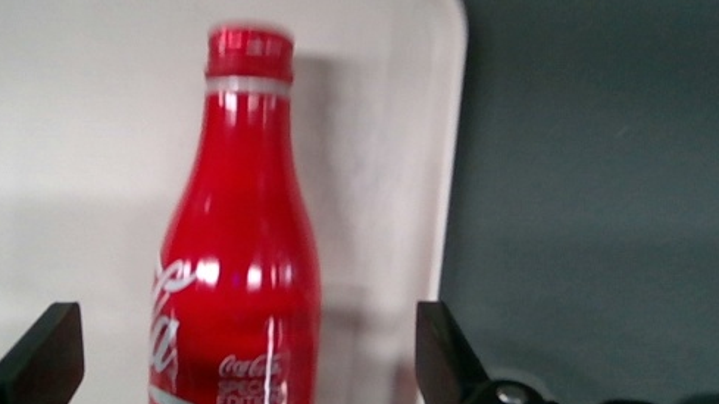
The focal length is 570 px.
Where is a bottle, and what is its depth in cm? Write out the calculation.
Location: (237, 279)
Edge pixels: (161, 246), (314, 250)
Size in the image = √((314 − 161)² + (250 − 246)²) = 153 px
Actual size ≈ 5.0 cm
Depth = focal length × actual size / size in the image = 570 × 5.0 / 153 = 18.6 cm
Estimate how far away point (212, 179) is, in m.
0.18
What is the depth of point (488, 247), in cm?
20.4
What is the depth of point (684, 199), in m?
0.20
